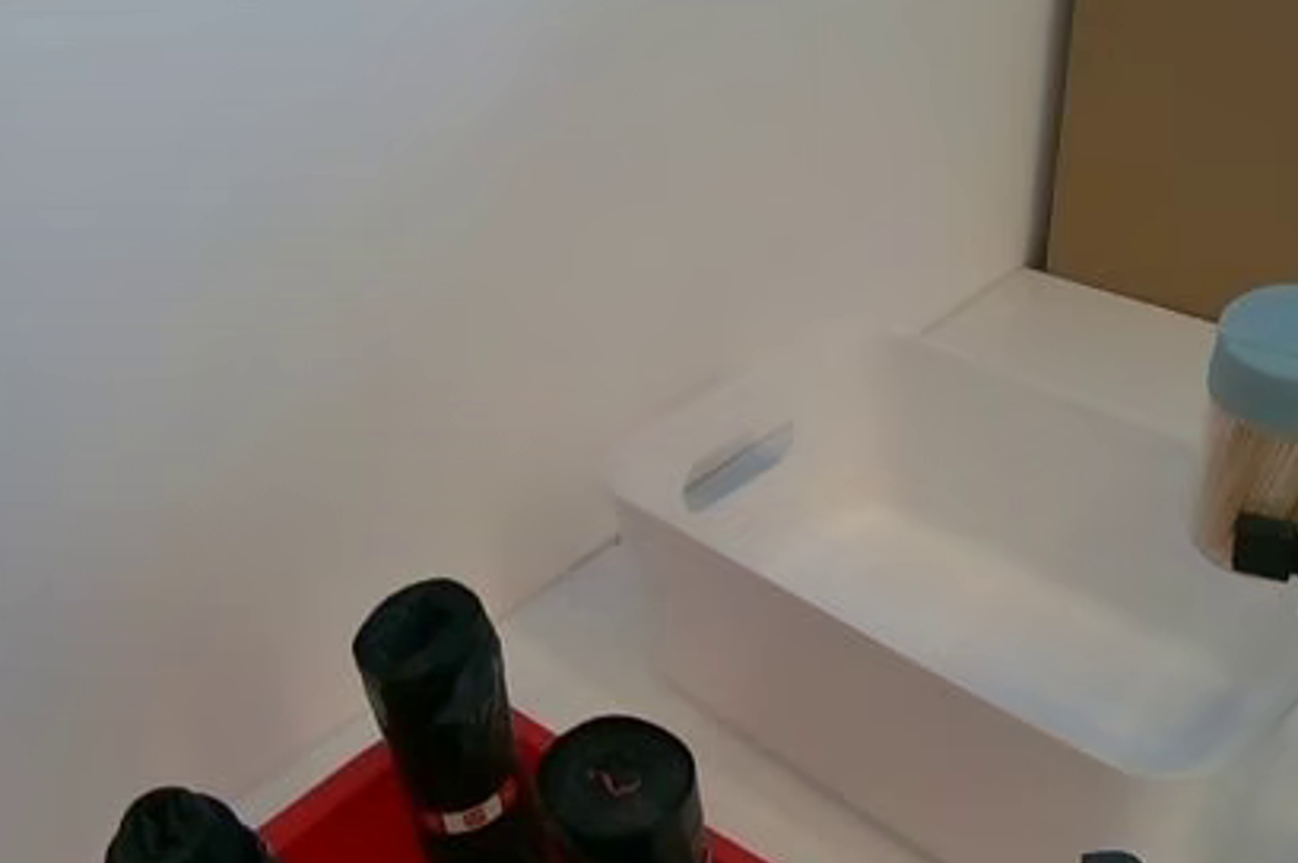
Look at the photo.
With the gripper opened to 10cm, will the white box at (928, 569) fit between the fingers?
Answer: no
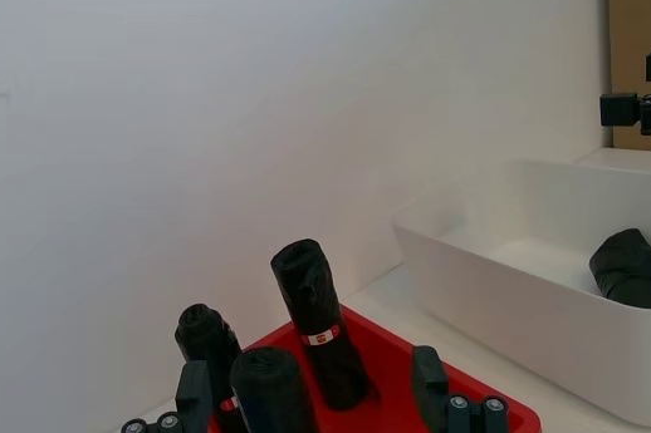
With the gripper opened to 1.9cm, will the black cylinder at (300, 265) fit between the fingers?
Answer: no
